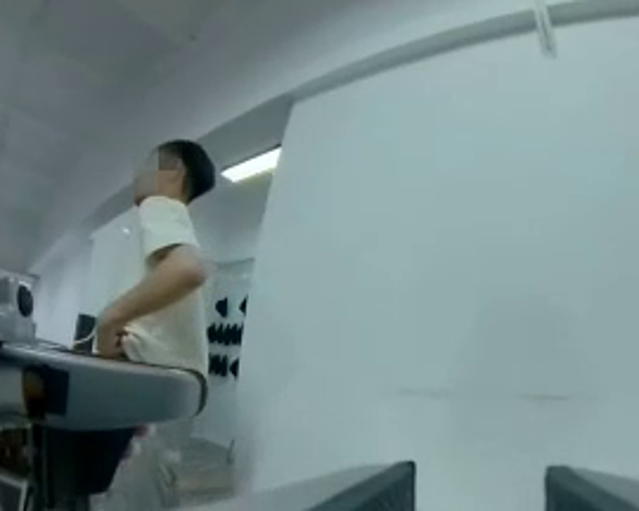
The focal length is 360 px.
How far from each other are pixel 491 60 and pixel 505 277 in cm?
71.5

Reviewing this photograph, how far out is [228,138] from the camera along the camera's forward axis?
1918mm

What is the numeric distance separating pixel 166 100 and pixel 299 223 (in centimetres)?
212.2

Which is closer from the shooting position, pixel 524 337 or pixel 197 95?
pixel 524 337

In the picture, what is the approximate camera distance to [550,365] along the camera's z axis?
584 millimetres

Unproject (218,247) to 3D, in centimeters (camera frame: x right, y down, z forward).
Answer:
(-128.9, -11.1, 490.6)

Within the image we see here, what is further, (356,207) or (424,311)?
(356,207)

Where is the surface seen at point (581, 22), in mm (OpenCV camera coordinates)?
(700, -748, 783)

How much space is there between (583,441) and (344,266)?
764 millimetres

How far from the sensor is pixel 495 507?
566 mm

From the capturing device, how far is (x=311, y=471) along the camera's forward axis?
916 millimetres

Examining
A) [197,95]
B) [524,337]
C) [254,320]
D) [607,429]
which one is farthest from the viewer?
[197,95]

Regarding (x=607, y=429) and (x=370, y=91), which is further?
(x=370, y=91)

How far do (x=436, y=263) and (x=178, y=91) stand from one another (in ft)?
8.222

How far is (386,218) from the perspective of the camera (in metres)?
0.999

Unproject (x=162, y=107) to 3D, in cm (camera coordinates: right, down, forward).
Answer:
(-121.8, -107.5, 275.8)

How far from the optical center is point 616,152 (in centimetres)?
61.2

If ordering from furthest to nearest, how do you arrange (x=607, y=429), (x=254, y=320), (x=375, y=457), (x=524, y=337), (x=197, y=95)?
(x=197, y=95) > (x=254, y=320) > (x=375, y=457) > (x=524, y=337) > (x=607, y=429)

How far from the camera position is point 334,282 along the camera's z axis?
105.4cm

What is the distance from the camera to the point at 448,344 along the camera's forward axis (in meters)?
0.758

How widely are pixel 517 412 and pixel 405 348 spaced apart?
0.309m

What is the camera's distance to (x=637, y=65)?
2.063 feet

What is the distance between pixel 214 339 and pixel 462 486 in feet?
14.765
